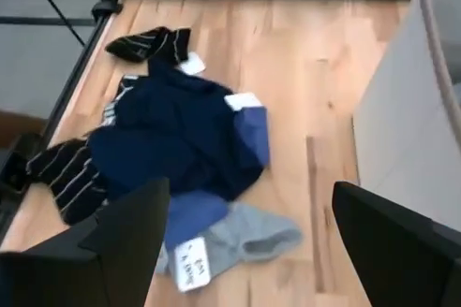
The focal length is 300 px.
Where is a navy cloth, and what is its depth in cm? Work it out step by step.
Location: (171, 138)
Edge pixels: (96, 129), (235, 130)
Size in pixels = √((235 - 96)² + (130 - 129)²) = 139 px
Actual size ≈ 18.0 cm
Depth = focal length · actual size / size in pixels = 300 · 18.0 / 139 = 38.8 cm
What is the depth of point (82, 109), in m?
0.47
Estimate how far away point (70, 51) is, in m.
1.67
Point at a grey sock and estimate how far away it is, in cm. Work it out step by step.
Location: (255, 235)
Edge pixels: (206, 245), (289, 220)
Size in pixels = √((289 - 206)² + (245 - 220)²) = 87 px
Actual size ≈ 9.6 cm
Depth = focal length · actual size / size in pixels = 300 · 9.6 / 87 = 33.1 cm
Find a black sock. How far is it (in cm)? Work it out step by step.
Location: (161, 43)
Edge pixels: (110, 43), (187, 47)
Size in pixels = √((187 - 110)² + (47 - 43)²) = 77 px
Actual size ≈ 13.1 cm
Depth = focal length · actual size / size in pixels = 300 · 13.1 / 77 = 51.0 cm
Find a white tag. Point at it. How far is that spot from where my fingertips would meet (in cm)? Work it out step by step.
Where the fingertips would meet: pixel (253, 191), depth ≈ 10.9 cm
White tag: pixel (192, 270), depth ≈ 31.7 cm
Ahead = object depth - fingertip depth = 31.7 - 10.9 = 20.8 cm
Right of the fingertips ≈ -4.4 cm
Down from the fingertips ≈ 11.8 cm
Straight-line distance = √(ahead² + right² + down²) = √(20.8² + (-4.4)² + 11.8²) = 24.3 cm
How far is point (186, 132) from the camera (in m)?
0.40
